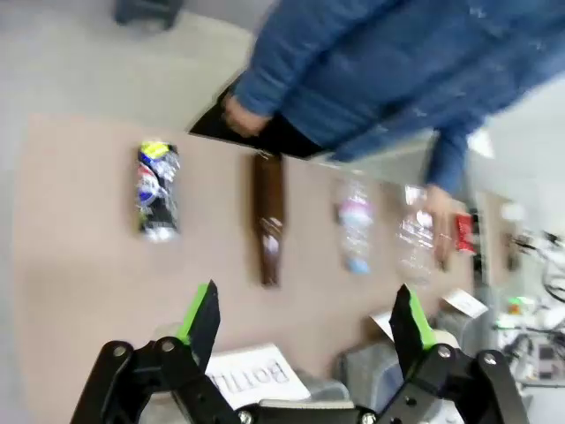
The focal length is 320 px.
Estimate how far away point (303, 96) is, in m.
0.583
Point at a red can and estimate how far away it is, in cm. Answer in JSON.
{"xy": [463, 221], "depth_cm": 88.5}
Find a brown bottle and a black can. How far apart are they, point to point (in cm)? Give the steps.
Brown bottle: pixel (267, 165), depth ≈ 45.2 cm
Black can: pixel (157, 156), depth ≈ 35.6 cm
Gap across the image ≈ 12.7 cm
Depth gap = 45.2 - 35.6 = 9.6 cm
Straight-line distance = √(gap across the image² + depth gap²) = √(12.7² + 9.6²) = 15.9 cm
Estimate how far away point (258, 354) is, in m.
0.418
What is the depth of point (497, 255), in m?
1.731
